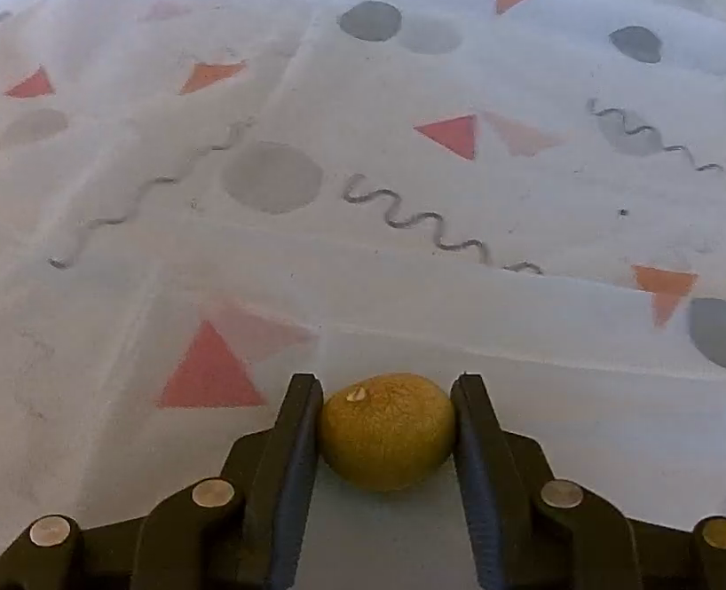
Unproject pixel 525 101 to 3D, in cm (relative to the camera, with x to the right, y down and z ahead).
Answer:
(6.8, -8.0, 21.0)

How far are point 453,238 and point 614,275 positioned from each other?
0.053 m

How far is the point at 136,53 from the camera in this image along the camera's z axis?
215 mm

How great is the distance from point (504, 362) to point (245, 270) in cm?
7.6

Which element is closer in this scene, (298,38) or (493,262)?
(493,262)

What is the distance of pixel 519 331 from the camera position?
14.6 centimetres

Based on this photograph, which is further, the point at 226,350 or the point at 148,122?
the point at 148,122

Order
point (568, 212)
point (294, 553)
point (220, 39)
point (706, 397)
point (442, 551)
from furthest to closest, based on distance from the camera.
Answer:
1. point (220, 39)
2. point (568, 212)
3. point (706, 397)
4. point (442, 551)
5. point (294, 553)

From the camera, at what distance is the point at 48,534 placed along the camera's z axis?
0.069 m

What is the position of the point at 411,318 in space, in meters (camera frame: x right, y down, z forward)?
(0.013, 0.007, 0.148)

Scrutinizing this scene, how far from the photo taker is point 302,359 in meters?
0.138

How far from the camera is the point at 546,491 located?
0.079 m

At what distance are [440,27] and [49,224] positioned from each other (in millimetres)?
194

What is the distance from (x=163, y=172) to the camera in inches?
6.77

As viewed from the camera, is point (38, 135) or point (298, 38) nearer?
point (38, 135)

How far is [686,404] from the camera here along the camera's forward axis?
0.133 meters

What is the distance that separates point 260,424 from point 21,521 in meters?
0.066

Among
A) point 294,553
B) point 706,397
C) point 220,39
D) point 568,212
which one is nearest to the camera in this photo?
point 294,553

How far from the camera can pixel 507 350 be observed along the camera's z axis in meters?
0.143

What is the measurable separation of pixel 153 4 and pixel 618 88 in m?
0.236

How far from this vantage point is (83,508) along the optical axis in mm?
108

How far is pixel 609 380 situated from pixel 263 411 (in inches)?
3.60

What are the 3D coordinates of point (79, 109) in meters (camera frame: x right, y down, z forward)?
(-0.115, -0.072, 0.189)
